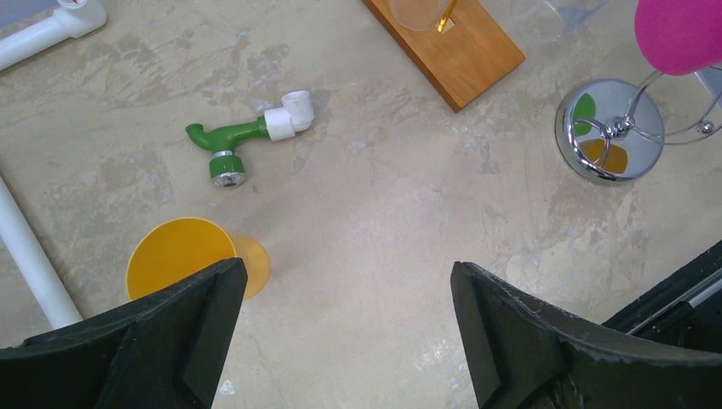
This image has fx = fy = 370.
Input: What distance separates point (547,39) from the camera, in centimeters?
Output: 51.6 centimeters or so.
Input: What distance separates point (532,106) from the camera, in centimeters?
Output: 49.9 centimeters or so.
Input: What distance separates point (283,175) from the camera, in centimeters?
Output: 45.6 centimeters or so.
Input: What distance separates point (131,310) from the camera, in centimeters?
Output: 8.9 centimeters or so.
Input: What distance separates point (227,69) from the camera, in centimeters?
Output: 46.9 centimeters or so.
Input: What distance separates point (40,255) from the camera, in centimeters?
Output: 40.1 centimeters or so.
